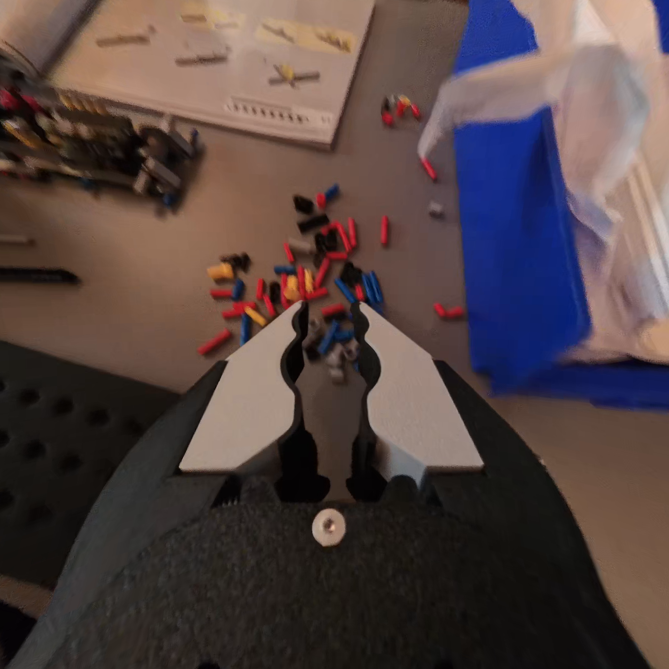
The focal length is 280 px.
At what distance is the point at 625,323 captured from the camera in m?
0.126

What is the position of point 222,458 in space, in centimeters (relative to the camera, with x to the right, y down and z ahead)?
(-2.6, 2.9, 6.5)

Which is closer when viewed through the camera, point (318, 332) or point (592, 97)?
point (592, 97)

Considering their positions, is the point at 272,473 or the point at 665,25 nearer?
the point at 272,473

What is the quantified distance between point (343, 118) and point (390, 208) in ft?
0.326

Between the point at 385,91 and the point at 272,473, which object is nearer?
the point at 272,473

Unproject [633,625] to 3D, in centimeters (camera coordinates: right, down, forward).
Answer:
(16.3, 15.9, 15.3)

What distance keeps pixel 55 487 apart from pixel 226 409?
0.144 metres

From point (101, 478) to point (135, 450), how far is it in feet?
0.392

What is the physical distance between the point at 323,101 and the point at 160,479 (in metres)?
0.301

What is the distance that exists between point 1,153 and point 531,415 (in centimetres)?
43.5

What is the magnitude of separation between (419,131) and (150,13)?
0.926 ft

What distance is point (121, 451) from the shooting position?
15.2 cm

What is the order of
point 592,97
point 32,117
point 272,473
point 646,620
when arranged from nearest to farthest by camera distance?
point 272,473
point 592,97
point 646,620
point 32,117

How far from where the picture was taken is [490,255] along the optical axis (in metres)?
0.165

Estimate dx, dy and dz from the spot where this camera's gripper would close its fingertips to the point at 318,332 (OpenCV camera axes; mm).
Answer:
(-10, 14, 41)

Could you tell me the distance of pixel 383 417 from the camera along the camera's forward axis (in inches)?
2.94

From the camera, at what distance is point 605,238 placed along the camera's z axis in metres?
0.102

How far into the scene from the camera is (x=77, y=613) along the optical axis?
0.142 feet

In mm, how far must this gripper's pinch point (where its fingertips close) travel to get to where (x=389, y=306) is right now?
63

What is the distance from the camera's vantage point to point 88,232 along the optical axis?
8.29 inches

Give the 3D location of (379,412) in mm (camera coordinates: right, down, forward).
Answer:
(12, 21, 76)

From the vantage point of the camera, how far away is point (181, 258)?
20.7 cm

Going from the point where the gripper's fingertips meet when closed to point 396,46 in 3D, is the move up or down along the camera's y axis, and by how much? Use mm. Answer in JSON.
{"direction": "up", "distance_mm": 262}

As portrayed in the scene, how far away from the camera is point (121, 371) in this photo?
18.5 centimetres

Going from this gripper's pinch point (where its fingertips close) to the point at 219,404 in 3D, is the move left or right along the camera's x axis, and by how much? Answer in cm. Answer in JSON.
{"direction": "left", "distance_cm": 3.1}

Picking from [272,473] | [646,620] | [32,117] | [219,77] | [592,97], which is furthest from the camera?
[219,77]
